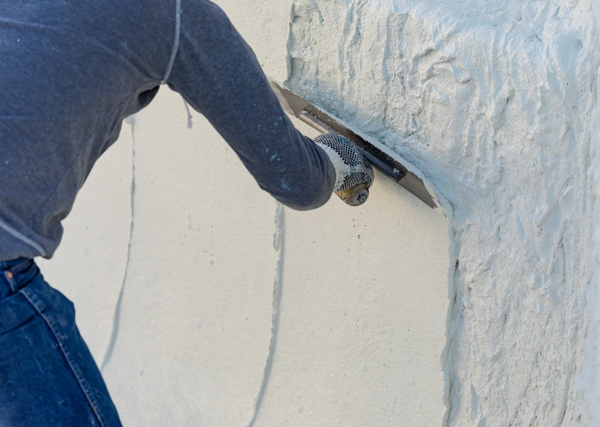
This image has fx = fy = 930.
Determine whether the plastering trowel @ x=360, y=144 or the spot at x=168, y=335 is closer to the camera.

plastering trowel @ x=360, y=144

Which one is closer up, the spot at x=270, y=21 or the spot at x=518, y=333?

spot at x=518, y=333

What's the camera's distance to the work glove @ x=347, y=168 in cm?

149

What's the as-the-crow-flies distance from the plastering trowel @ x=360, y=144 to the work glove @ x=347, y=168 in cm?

6

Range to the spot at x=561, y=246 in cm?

131

